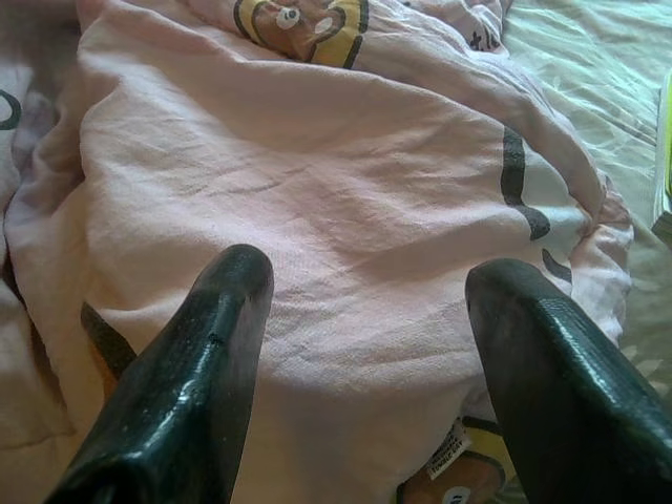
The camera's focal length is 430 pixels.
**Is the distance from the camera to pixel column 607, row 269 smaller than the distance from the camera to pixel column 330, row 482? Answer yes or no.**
no

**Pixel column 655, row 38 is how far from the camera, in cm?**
42.2 cm

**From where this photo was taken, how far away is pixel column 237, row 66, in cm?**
19.5 cm

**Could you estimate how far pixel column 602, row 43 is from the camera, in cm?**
41.2 cm

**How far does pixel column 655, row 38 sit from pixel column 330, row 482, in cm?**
51.7 cm

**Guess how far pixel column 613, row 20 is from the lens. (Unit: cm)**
44.0 cm

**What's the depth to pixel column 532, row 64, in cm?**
36.9 cm

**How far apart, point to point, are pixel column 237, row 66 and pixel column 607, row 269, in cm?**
19.6 cm

